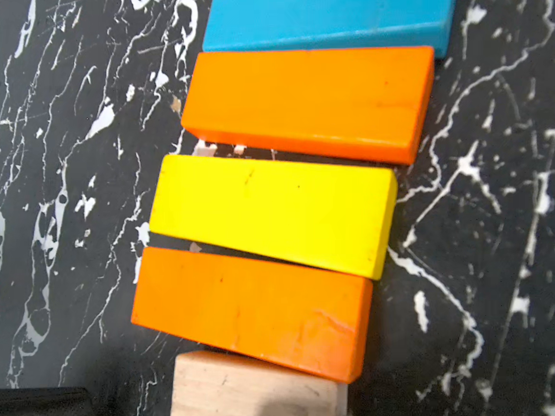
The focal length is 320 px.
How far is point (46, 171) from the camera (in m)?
0.181
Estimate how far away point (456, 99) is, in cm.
10.1
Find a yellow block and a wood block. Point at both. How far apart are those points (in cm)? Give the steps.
Yellow block: at (307, 213), depth ≈ 9.6 cm
Wood block: at (288, 314), depth ≈ 9.6 cm
Difference in the image plane ≈ 2.9 cm
Depth difference = 9.6 − 9.6 = 0.0 cm
Straight-line distance = √(difference in the image plane² + depth difference²) = √(2.9² + 0.0²) = 2.9 cm
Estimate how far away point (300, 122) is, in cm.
10.5
